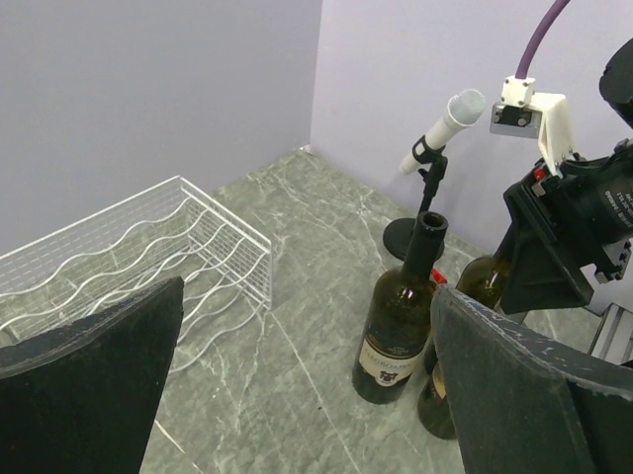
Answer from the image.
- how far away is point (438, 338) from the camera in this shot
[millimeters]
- Approximately 139 mm.
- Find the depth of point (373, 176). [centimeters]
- That's 95.8 cm.
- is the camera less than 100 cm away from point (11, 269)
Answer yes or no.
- yes
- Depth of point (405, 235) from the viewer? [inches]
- The camera is 31.5 in from point (405, 235).
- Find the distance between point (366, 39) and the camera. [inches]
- Looks like 31.7 in.
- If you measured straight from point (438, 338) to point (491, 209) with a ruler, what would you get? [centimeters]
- Close to 73.1 cm.
